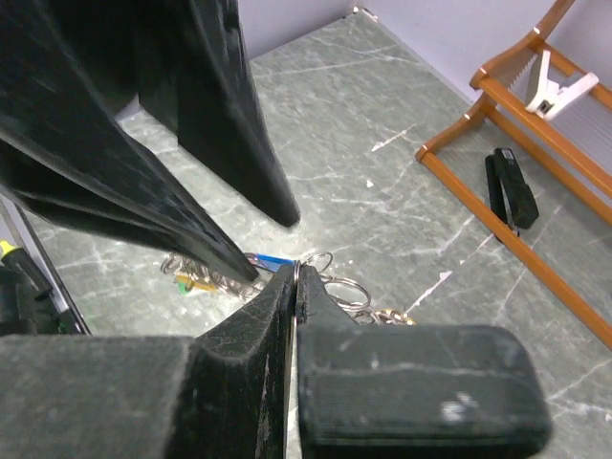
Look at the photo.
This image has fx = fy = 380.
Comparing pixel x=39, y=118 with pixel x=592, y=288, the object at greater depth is pixel x=592, y=288.
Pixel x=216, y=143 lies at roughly 13.5 cm from the camera.
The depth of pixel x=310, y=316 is 9.0 cm.
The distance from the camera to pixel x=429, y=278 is 53.5 cm.
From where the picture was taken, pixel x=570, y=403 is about 47.8 cm away.
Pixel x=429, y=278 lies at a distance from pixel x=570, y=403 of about 23.2 cm.
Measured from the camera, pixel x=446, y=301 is 52.2 cm away.
